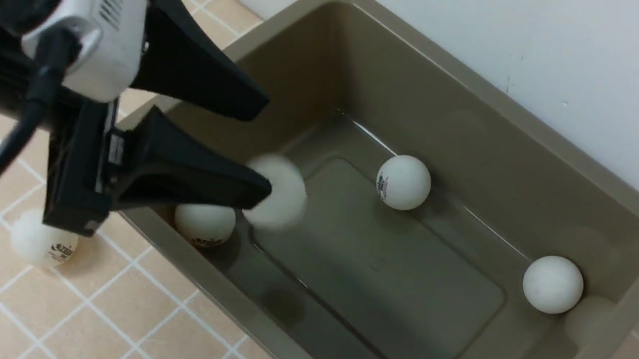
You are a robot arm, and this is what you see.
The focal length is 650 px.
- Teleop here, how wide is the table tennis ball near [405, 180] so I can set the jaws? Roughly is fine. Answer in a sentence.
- The true width of the table tennis ball near [405, 180] is 4 cm.
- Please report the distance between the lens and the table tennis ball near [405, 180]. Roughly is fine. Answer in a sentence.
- Measured from the camera, the table tennis ball near [405, 180] is 46 cm away.
